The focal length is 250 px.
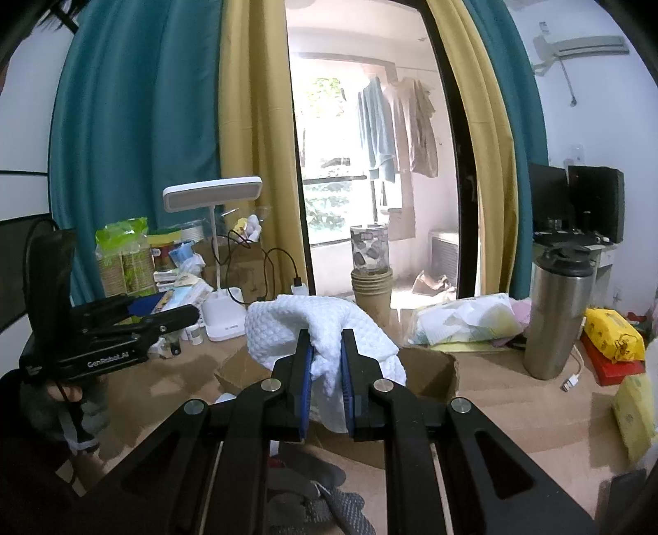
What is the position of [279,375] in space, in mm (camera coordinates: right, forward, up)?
(-16, 85, -38)

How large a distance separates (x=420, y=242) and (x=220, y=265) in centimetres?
239.7

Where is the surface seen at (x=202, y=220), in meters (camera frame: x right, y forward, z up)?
(-0.360, 0.677, 0.143)

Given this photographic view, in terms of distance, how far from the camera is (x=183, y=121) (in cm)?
57.7

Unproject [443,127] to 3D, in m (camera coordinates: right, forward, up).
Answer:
(0.781, 1.347, 0.928)

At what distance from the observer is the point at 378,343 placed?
0.135 m

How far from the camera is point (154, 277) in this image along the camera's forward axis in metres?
0.466

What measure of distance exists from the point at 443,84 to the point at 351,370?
1354 millimetres

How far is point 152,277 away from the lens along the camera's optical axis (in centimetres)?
46.6

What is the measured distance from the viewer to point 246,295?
22.93 inches

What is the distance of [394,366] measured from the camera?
13.4 cm

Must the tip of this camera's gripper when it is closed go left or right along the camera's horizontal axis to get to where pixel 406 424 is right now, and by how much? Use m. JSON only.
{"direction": "right", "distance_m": 0.021}

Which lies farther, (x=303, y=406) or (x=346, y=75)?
(x=346, y=75)

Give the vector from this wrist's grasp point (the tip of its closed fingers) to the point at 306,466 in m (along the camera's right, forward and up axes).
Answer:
(-0.019, 0.069, -0.162)

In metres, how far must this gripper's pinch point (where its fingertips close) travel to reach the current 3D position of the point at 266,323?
0.037

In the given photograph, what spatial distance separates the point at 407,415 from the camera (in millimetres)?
62

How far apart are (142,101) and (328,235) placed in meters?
2.110

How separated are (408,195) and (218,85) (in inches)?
86.72

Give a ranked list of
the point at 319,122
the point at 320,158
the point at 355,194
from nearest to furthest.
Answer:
the point at 319,122, the point at 320,158, the point at 355,194

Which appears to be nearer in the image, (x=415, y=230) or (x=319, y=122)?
(x=319, y=122)

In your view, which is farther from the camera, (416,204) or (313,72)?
(416,204)

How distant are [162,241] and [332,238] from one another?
6.948 feet

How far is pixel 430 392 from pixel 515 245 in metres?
0.860

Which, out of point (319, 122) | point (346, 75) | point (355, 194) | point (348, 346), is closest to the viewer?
point (348, 346)

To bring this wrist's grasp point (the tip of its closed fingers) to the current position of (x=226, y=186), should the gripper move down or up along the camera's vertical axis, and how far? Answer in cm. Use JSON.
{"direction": "up", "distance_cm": 15.8}

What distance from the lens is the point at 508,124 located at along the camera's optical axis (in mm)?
682

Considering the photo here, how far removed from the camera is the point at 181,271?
48.0cm
